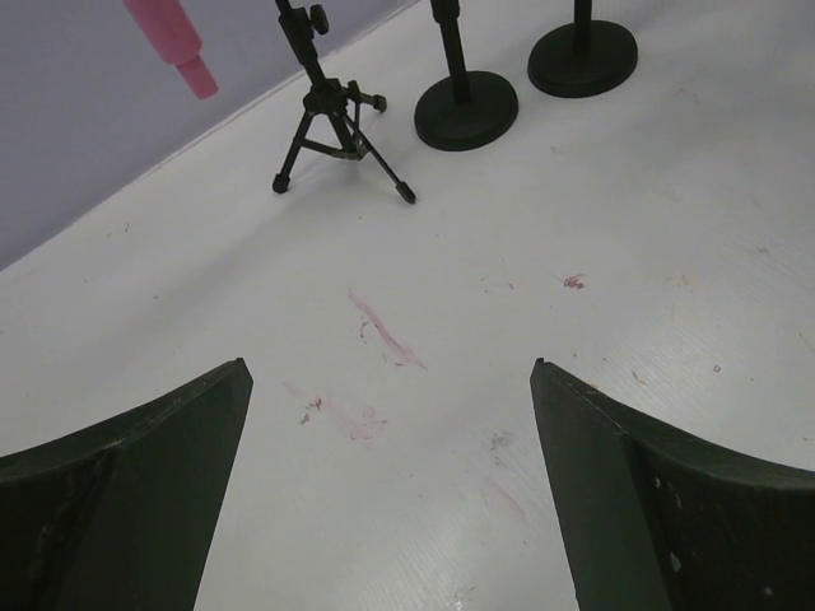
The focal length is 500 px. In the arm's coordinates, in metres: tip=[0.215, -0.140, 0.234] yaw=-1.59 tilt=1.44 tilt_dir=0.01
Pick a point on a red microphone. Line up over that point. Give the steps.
Red microphone: at (173, 26)
Where the gripper would land: (486, 511)
Error right in the picture ≈ -0.160 m
Error up in the picture ≈ 0.282 m
Picture right, in the arm's axes = (cos(yaw), sin(yaw)) = (cos(-1.59), sin(-1.59)) = (-0.019, -1.000)
Picture up, in the arm's axes = (-sin(yaw), cos(yaw)) = (1.000, -0.019)
Move = error right × picture right + error up × picture up = -0.160 × (-0.019, -1.000) + 0.282 × (1.000, -0.019) = (0.285, 0.155) m
Target = tip + move = (0.215, -0.140) + (0.285, 0.155) = (0.500, 0.015) m
Distance to move = √(0.285² + 0.155²) = 0.324 m
Lined up before the move (within 0.02 m)? 0.324 ≥ 0.02, so no
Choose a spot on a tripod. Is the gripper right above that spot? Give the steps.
Tripod: at (329, 98)
Where the gripper would land: (486, 511)
Error right in the picture ≈ -0.101 m
Error up in the picture ≈ 0.342 m
Picture right, in the arm's axes = (cos(yaw), sin(yaw)) = (cos(-1.59), sin(-1.59)) = (-0.019, -1.000)
Picture up, in the arm's axes = (-sin(yaw), cos(yaw)) = (1.000, -0.019)
Move = error right × picture right + error up × picture up = -0.101 × (-0.019, -1.000) + 0.342 × (1.000, -0.019) = (0.344, 0.095) m
Target = tip + move = (0.215, -0.140) + (0.344, 0.095) = (0.559, -0.045) m
Distance to move = √(0.344² + 0.095²) = 0.357 m
Lined up (within 0.02 m)? 0.357 ≥ 0.02, so no
